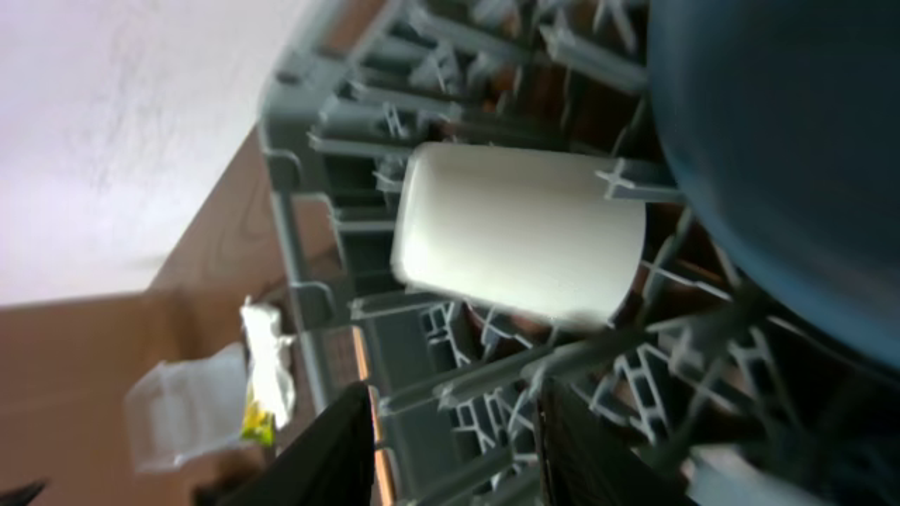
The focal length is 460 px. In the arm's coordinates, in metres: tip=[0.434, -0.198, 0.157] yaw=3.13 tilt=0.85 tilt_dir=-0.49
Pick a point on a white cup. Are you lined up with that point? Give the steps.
White cup: pixel (513, 241)
Spot straight below the gripper: (691, 312)
Gap right in the picture ≈ -0.033 m
Gap up in the picture ≈ 0.033 m
Picture right, in the arm's axes = (cos(yaw), sin(yaw)) = (cos(3.13), sin(3.13)) = (-1.000, 0.012)
Picture up, in the arm's axes = (-sin(yaw), cos(yaw)) = (-0.012, -1.000)
Move = gap right * picture right + gap up * picture up = -0.033 * (-1.000, 0.012) + 0.033 * (-0.012, -1.000) = (0.033, -0.033) m
Target = tip + move = (0.434, -0.198) + (0.033, -0.033) = (0.467, -0.231) m
Distance to move = sqrt(0.033^2 + (-0.033)^2) = 0.047 m
Lined up (within 0.02 m)? 0.047 >= 0.02, so no
